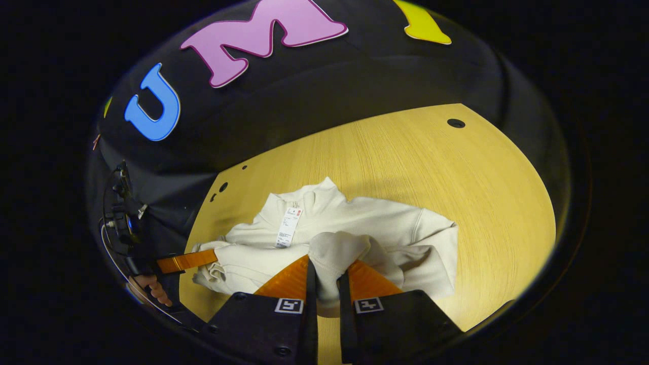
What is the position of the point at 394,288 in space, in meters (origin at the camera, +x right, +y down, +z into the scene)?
(0.045, 0.076, 0.079)

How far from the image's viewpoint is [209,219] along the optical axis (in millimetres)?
499

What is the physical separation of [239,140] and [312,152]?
0.895 ft

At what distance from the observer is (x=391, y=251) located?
7.76 inches

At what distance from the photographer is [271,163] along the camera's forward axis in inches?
21.68

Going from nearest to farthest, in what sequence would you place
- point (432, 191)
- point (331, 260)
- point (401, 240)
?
point (331, 260), point (401, 240), point (432, 191)

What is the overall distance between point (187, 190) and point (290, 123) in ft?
2.022

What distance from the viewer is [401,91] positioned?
383mm

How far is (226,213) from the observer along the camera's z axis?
1.550 ft

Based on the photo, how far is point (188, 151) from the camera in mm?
457

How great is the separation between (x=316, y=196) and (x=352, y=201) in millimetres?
85

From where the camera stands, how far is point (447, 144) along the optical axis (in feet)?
1.008

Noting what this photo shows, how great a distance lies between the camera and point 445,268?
0.490 feet

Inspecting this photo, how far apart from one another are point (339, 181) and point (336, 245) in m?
0.244

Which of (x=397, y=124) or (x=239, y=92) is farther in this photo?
(x=397, y=124)

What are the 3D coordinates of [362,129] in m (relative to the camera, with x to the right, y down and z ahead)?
(0.116, -0.202, 0.466)

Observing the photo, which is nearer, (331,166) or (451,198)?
(451,198)

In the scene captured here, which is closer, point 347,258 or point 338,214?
point 347,258

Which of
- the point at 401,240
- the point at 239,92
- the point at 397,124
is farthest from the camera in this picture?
the point at 397,124

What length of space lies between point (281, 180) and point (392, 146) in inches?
12.85

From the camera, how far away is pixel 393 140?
15.30 inches

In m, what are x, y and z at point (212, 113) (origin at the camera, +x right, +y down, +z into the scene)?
(-0.340, -0.251, 0.356)

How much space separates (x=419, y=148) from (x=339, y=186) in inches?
8.79
